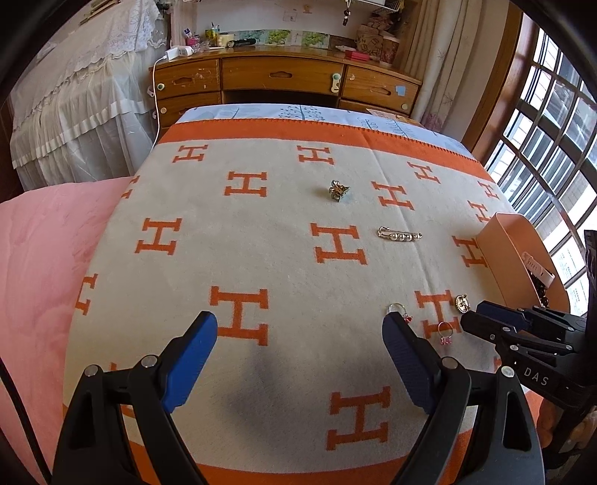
The camera depth at pixel (x=266, y=72) is 70.2 centimetres.
The camera's distance to pixel (x=422, y=381) comes out to 6.6 centimetres.
From where the picture was taken, pixel (x=241, y=285) is about 17.6 centimetres away.
